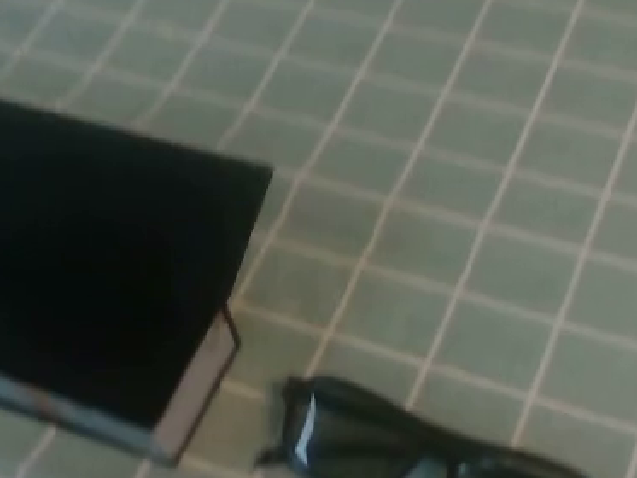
Please report the distance between the lens and the surface at (455,221). Tell me briefly.

It's roughly 569 mm from the lens.

As seen in the photo, which lies farther from the camera: the surface at (313,164) or the surface at (64,193)? Tell me briefly.

That's the surface at (313,164).

Camera distance of the surface at (395,333)? Tell me briefly.

The camera is 522 mm from the surface at (395,333).

Estimate, in the real 3D scene, the distance from the surface at (516,205) to the surface at (313,164). Tell me briefly.

122 mm

